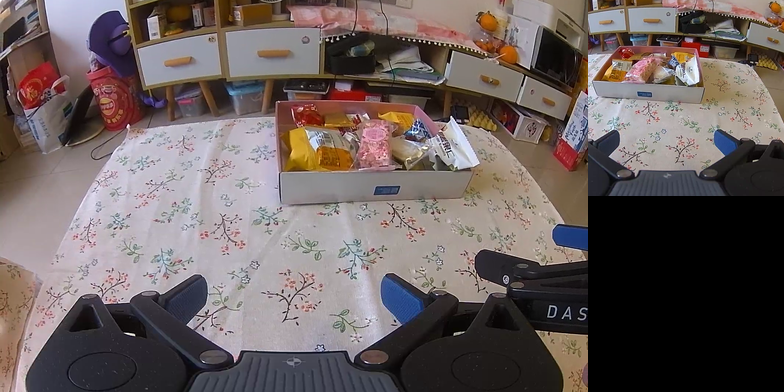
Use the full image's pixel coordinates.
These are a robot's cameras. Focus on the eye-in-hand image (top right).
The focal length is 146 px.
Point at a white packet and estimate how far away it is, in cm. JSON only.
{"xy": [687, 72], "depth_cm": 28.5}
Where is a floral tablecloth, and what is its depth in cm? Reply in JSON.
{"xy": [736, 105], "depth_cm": 32.1}
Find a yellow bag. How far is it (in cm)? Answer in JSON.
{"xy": [618, 71], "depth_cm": 31.6}
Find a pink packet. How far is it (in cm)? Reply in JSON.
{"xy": [641, 70], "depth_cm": 29.9}
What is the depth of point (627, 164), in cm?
21.7
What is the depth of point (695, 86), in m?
0.295
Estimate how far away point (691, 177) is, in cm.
5.4
